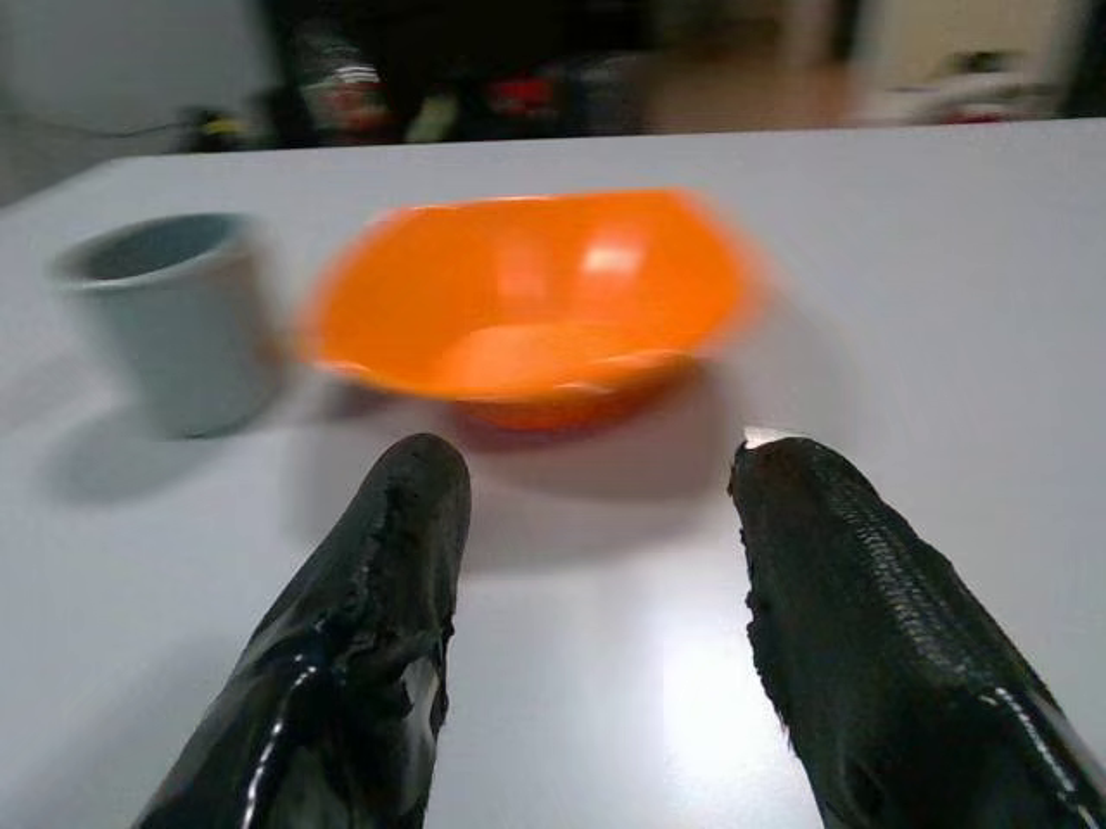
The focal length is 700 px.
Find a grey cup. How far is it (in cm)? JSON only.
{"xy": [171, 311], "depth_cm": 29.5}
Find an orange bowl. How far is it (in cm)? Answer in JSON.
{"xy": [527, 304], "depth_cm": 38.5}
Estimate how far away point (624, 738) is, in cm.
20.5
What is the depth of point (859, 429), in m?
0.303
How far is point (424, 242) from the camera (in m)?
0.372
